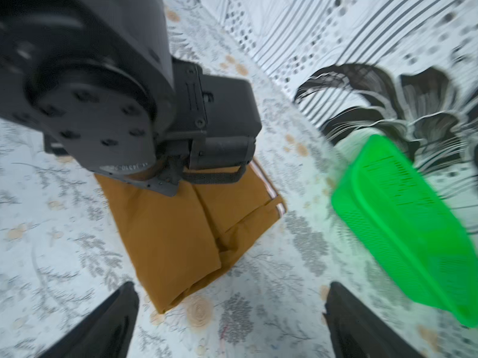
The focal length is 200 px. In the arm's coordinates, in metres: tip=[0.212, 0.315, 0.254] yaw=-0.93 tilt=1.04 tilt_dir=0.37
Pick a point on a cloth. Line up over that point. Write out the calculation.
Cloth: pixel (187, 235)
Spot straight below the gripper: (170, 297)
Error right in the image ≈ 0.011 m
Error up in the image ≈ 0.067 m
Image right, in the arm's axes = (cos(yaw), sin(yaw)) = (cos(-0.93), sin(-0.93)) = (0.598, -0.802)
Image up, in the arm's axes = (-sin(yaw), cos(yaw)) = (0.802, 0.598)
Move = error right · image right + error up · image up = 0.011 · (0.598, -0.802) + 0.067 · (0.802, 0.598) = (0.060, 0.031) m
New position = tip + move = (0.212, 0.315) + (0.060, 0.031) = (0.272, 0.346) m
Distance to move = √(0.060² + 0.031²) = 0.068 m
Lined up already (within 0.02 m)? 0.068 ≥ 0.02, so no
